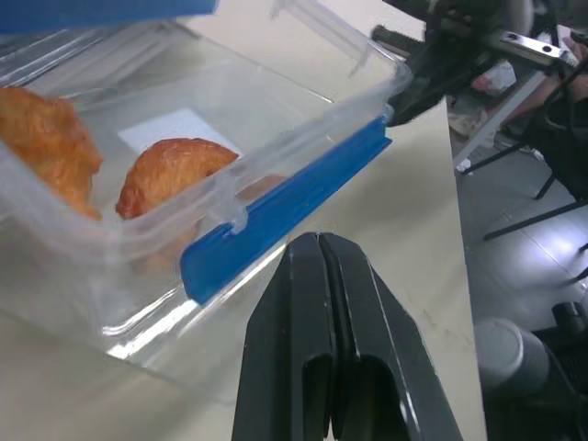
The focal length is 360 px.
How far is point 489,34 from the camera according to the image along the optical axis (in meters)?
0.23

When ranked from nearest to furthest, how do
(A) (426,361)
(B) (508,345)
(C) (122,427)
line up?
1. (A) (426,361)
2. (C) (122,427)
3. (B) (508,345)

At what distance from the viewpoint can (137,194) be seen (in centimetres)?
14.9

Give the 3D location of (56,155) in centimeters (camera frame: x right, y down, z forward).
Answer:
(-10.2, -2.8, 15.4)

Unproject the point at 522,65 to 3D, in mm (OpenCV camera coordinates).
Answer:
(145, -99, 226)

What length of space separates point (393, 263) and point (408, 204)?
0.06 m

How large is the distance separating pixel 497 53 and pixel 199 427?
0.27 meters

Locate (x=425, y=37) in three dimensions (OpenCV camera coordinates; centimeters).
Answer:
(9.3, -13.1, 25.4)

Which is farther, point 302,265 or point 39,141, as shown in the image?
point 39,141

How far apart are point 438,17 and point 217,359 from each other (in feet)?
0.82

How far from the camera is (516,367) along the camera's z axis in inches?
14.63

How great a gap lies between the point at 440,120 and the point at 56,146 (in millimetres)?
323

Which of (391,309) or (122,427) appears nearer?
(391,309)

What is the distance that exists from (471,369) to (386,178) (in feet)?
0.47

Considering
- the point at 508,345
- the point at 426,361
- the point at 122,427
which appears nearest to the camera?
the point at 426,361

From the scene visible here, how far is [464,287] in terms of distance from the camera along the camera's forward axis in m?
0.24

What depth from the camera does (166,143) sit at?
0.17 metres

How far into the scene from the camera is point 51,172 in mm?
150

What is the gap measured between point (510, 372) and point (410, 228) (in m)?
0.24

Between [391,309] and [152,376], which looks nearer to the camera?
[391,309]

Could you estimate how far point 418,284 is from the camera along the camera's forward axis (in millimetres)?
232

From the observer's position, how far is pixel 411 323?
6.4cm

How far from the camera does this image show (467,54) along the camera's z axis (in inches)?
9.41
